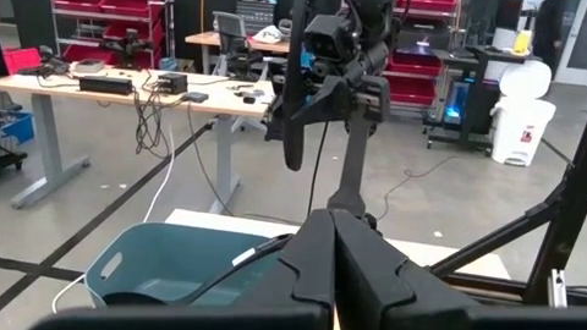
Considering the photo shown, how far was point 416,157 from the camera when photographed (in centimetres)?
375.8

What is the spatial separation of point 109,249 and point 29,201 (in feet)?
7.80

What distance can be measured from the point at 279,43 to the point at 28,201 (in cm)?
283.7

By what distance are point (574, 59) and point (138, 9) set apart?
5.29 meters

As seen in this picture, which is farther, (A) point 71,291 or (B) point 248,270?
(A) point 71,291

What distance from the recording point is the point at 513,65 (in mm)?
3660

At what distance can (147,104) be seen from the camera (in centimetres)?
207.4

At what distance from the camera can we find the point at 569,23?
466.3cm

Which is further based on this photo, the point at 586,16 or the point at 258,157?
the point at 586,16

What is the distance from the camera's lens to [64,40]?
4.92m

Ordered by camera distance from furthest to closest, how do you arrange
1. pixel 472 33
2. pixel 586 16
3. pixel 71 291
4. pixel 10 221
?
pixel 586 16
pixel 472 33
pixel 10 221
pixel 71 291

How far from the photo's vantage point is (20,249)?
212.3cm

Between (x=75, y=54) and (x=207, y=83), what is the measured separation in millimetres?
3313

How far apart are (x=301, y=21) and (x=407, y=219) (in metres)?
2.50

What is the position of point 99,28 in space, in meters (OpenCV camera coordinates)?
(-2.417, -1.701, 4.906)

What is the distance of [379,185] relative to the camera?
319.3 centimetres

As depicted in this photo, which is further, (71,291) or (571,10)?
(571,10)

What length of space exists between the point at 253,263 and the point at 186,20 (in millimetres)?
4907

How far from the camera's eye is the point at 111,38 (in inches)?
108.82

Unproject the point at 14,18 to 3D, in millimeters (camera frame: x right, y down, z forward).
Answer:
(-3587, -1876, 5034)

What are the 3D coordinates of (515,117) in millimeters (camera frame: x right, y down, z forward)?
(2014, -427, 3556)

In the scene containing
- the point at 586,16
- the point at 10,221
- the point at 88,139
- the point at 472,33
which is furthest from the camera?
the point at 586,16

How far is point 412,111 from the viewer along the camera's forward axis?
4.66 m
